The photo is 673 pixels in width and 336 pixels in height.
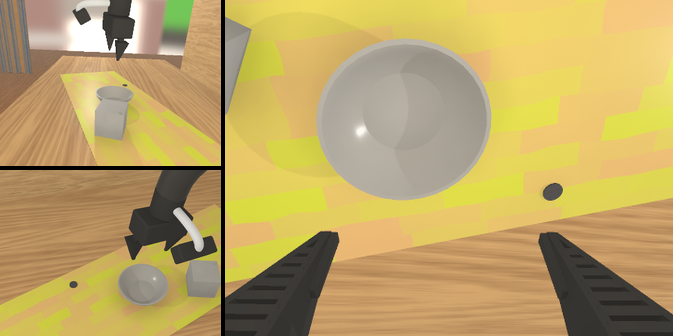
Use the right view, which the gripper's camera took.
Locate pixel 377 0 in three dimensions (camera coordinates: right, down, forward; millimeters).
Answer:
(-42, -99, 192)

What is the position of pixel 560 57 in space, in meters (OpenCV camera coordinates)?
(0.078, -0.077, 0.232)

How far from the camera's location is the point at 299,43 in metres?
0.195

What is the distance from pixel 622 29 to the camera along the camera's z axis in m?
0.230

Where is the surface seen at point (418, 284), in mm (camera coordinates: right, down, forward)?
(-31, 118, 329)

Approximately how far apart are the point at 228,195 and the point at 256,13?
0.133m

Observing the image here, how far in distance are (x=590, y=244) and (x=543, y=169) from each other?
0.122 m

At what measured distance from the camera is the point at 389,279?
0.318 m

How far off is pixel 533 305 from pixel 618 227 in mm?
133

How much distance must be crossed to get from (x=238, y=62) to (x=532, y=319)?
0.395 m

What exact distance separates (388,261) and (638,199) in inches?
9.77

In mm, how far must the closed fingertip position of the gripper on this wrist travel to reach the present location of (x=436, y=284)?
244

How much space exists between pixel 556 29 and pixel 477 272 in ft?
0.770

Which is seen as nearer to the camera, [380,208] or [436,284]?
[380,208]

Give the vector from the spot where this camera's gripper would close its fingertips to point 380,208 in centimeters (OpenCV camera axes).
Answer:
(-5.4, 1.1, 16.0)

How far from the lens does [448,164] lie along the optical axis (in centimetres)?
23.7

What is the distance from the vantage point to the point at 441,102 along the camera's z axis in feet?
0.748

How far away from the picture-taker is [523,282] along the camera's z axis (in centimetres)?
35.9

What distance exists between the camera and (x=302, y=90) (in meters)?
0.209

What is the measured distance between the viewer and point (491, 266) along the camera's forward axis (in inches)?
13.22

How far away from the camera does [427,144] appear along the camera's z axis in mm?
242
